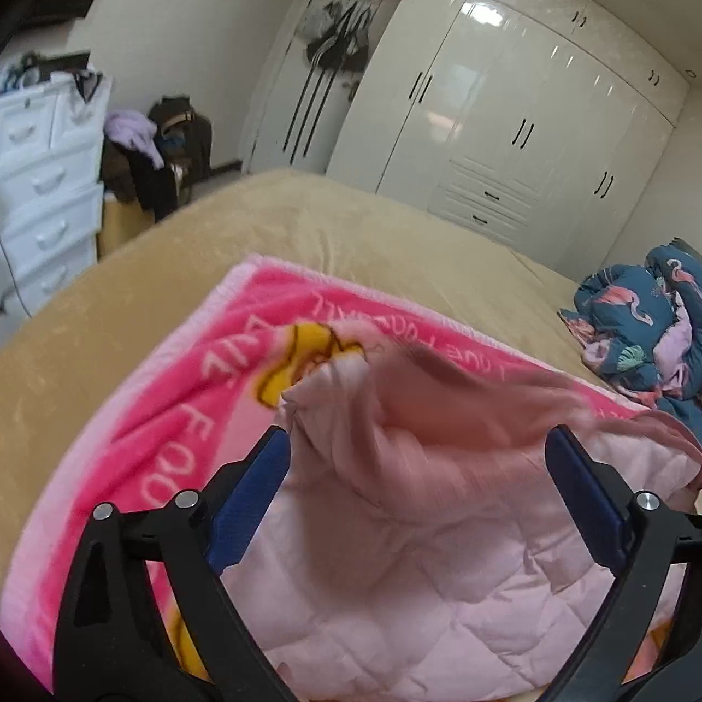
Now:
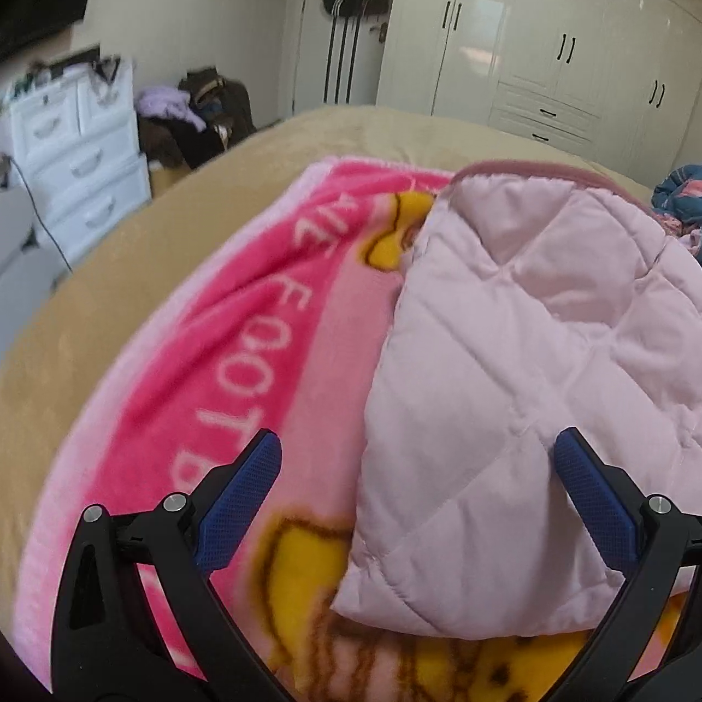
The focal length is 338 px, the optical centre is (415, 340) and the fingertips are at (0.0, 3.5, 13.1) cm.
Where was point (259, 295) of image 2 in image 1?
[171, 423]
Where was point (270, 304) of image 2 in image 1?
[180, 431]
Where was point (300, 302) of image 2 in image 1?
[203, 433]
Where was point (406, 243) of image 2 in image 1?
[296, 378]
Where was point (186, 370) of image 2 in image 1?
[119, 481]
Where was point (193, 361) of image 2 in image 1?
[123, 474]
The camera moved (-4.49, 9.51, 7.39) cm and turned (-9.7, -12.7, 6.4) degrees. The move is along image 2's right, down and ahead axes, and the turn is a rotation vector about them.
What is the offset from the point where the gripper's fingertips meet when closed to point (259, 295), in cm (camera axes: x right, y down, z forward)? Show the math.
In image 1: (171, 423)
Lens distortion: too large to triangulate
Depth by eye ≈ 25.5 cm
Right of the camera ≈ -12.9 cm
Down from the camera ≈ -3.7 cm
Offset = (right, down, depth) - fingertips = (-12.9, -3.7, 25.5) - (0.0, 3.5, 13.1) = (-12.9, -7.2, 12.4) cm
Would closing now pinch that exact spot? no
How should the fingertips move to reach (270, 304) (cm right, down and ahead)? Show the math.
In image 1: (180, 431)
Lens distortion: too large to triangulate
Depth by eye ≈ 25.8 cm
Right of the camera ≈ -11.9 cm
Down from the camera ≈ -3.0 cm
Offset = (right, down, depth) - fingertips = (-11.9, -3.0, 25.8) - (0.0, 3.5, 13.1) = (-11.9, -6.5, 12.7) cm
Would closing now pinch that exact spot? no
